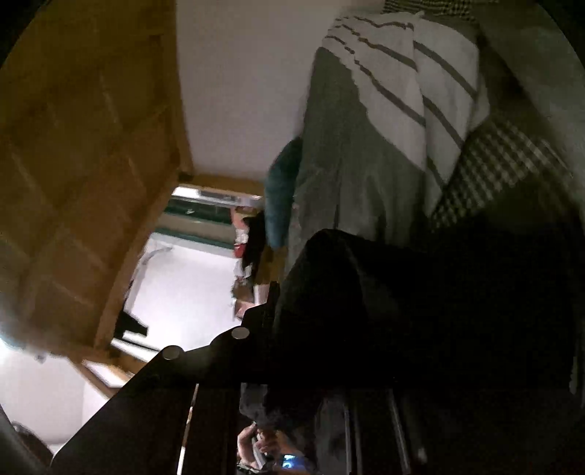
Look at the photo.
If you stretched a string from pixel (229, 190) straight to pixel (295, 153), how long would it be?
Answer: 1.7 feet
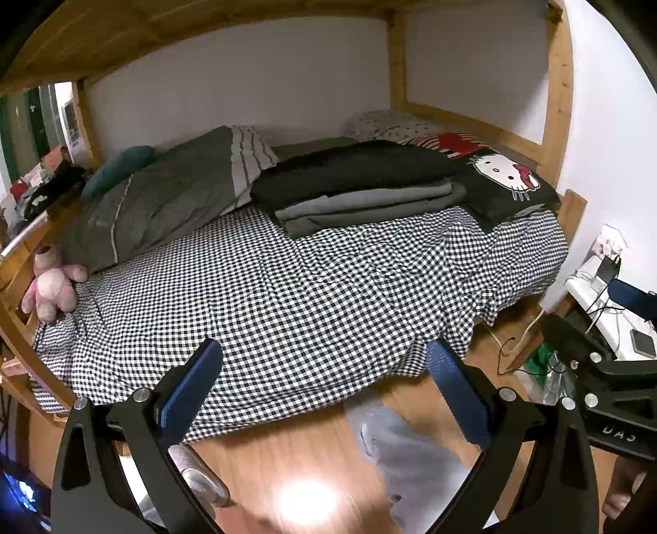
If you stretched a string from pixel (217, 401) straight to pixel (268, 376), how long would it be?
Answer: 0.6 feet
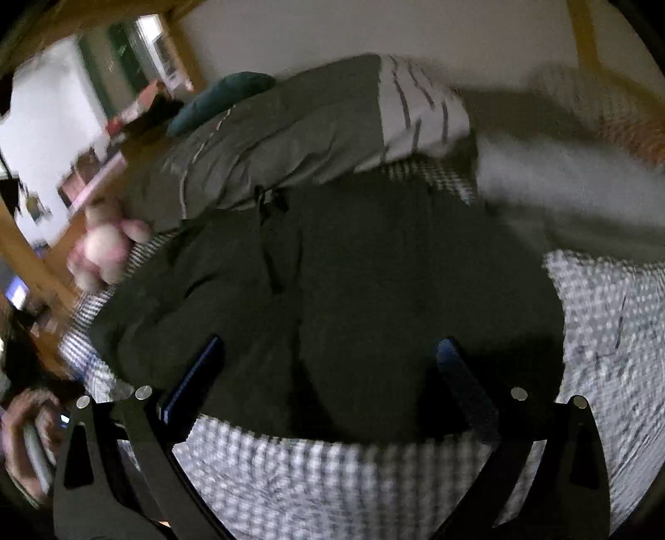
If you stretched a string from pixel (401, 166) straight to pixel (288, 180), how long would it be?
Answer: 0.8 feet
